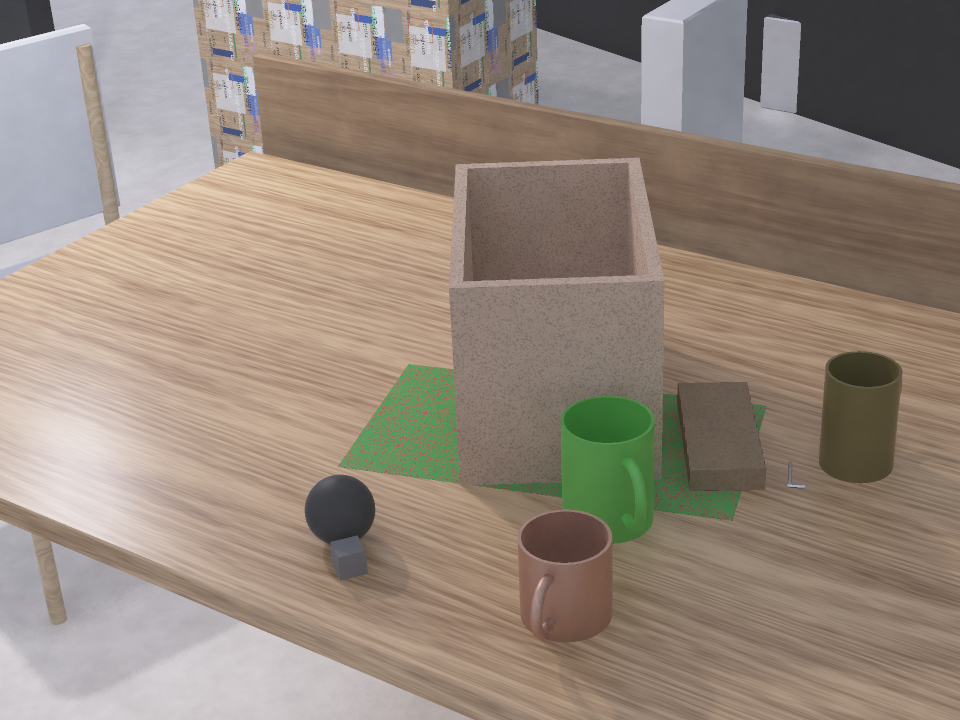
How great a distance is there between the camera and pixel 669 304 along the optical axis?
1.930m

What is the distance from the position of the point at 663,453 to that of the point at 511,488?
0.165 m

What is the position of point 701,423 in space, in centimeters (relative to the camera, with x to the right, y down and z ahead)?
(22.5, 6.5, 164.3)

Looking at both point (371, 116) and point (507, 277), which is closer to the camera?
point (507, 277)

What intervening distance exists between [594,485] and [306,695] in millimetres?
1176

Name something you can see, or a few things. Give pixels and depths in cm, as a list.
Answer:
- mug (609,467): 147.1 cm
- cube (349,557): 147.4 cm

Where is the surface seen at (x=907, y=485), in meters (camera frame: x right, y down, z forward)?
(0.417, 0.122, 1.577)

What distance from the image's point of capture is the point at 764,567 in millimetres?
1472

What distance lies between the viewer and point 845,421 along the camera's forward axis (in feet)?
5.106

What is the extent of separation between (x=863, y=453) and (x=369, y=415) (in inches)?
20.46

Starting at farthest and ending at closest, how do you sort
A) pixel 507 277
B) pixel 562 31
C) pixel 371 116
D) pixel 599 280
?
pixel 562 31 → pixel 371 116 → pixel 507 277 → pixel 599 280

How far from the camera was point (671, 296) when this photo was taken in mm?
1948

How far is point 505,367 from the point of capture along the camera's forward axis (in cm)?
154.3

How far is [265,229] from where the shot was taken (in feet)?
7.117

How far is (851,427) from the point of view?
1556 mm

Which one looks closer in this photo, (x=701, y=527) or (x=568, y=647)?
(x=568, y=647)

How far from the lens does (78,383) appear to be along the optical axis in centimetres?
182.4

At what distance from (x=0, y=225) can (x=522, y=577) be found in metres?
1.712
